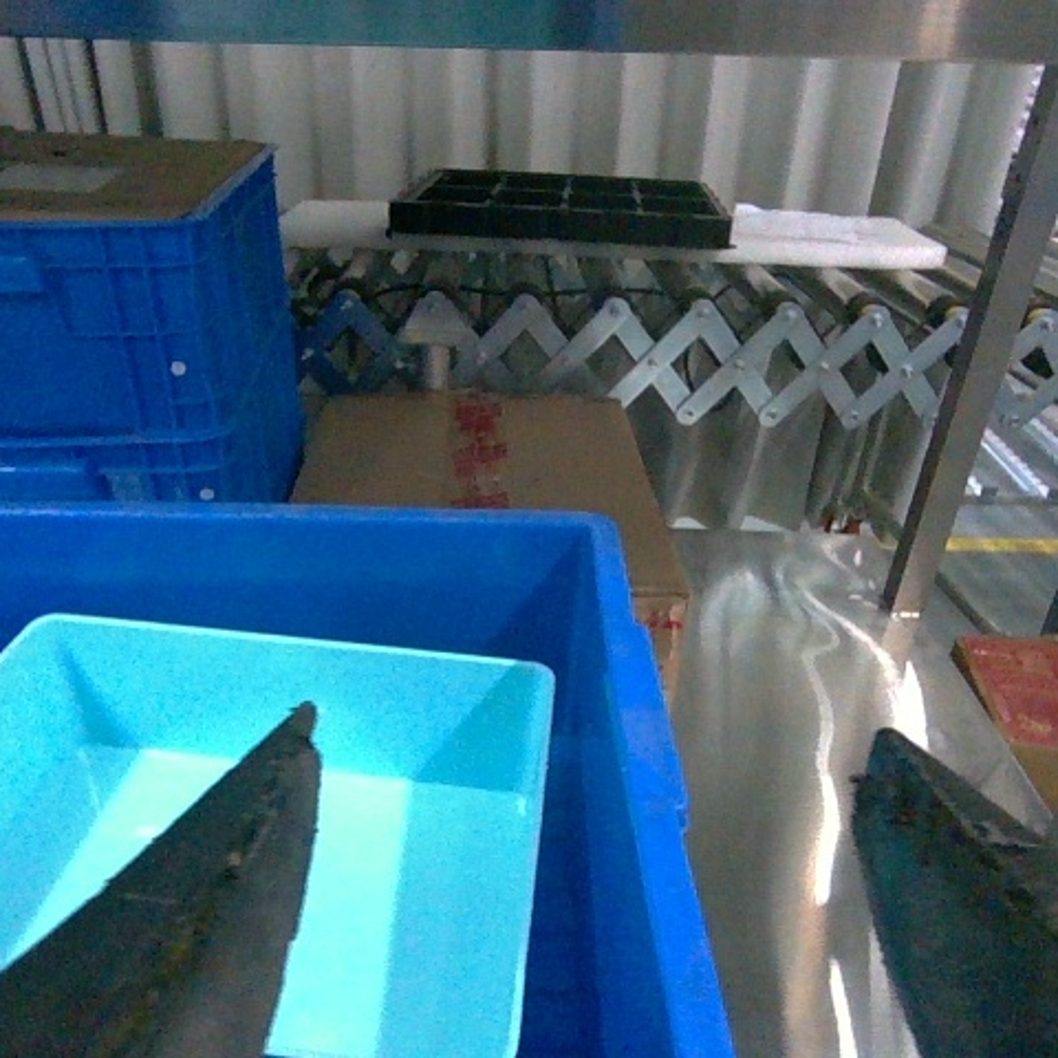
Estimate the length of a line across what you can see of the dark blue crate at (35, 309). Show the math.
True size ~ 15.7 cm
Opposite edges: (23, 222), (53, 434)
Apparent size = sqrt((53 - 23)**2 + (434 - 222)**2) = 214 px
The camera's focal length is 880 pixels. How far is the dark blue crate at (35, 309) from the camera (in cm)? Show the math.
Depth = focal length * true size / apparent size = 880 * 15.7 / 214 = 64.6 cm
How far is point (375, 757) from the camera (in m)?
0.56
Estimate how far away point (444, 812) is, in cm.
54.5
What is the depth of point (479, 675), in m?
0.52
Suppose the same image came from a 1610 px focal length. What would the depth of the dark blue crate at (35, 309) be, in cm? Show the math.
Depth = focal length * true size / apparent size = 1610 * 15.7 / 214 = 118.1 cm
